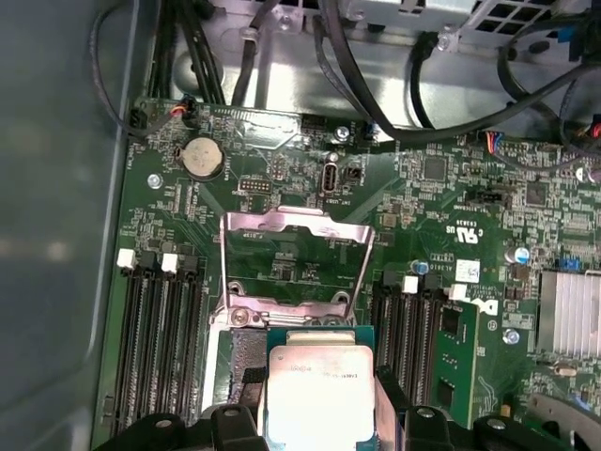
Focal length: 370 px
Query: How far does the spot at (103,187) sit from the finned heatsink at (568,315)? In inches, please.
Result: The distance is about 9.4 inches.
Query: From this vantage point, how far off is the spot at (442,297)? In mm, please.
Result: Approximately 187 millimetres.
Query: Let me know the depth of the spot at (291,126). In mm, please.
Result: About 198 millimetres from the camera.
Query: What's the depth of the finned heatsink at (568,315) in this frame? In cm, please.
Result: It's 18.8 centimetres away.
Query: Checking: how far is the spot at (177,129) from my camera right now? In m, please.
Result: 0.195 metres.
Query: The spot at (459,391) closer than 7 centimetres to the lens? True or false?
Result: False.
